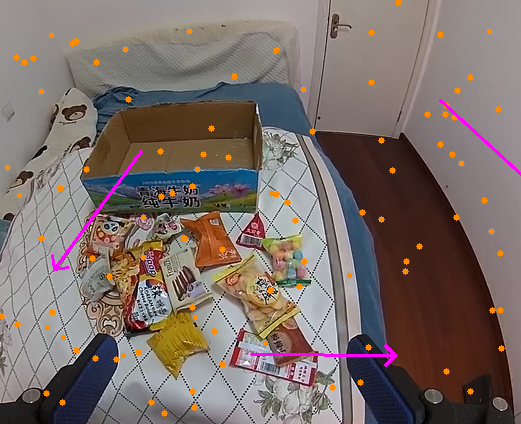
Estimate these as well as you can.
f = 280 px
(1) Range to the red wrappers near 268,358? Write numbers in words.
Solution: Thirty-nine centimetres.
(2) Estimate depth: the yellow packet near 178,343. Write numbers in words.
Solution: Thirty-seven centimetres.
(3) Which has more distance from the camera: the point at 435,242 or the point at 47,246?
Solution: The point at 435,242.
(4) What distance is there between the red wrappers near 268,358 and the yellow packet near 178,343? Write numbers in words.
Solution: Fourteen centimetres.
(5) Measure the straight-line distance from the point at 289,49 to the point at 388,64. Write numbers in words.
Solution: Eighty-two centimetres.
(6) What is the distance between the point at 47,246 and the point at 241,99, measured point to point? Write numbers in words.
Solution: One hundred forty centimetres.
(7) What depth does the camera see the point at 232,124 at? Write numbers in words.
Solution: Sixty-seven centimetres.
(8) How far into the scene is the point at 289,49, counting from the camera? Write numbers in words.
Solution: One hundred sixty-four centimetres.
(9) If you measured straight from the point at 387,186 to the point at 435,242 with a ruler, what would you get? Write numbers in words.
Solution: Fifty-three centimetres.
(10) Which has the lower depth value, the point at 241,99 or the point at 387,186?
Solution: The point at 241,99.
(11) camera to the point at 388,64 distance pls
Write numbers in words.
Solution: One hundred eighty centimetres.
